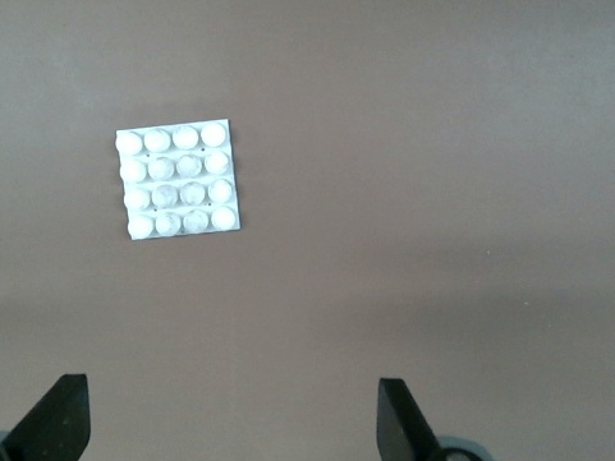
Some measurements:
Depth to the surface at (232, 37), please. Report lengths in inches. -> around 21.2 inches
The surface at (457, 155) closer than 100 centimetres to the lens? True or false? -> true
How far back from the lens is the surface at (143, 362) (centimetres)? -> around 59.3 centimetres
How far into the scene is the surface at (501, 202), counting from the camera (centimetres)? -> around 58.7 centimetres
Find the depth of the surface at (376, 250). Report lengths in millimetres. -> around 588 millimetres
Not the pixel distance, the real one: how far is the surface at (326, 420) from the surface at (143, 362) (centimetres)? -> around 23.5 centimetres
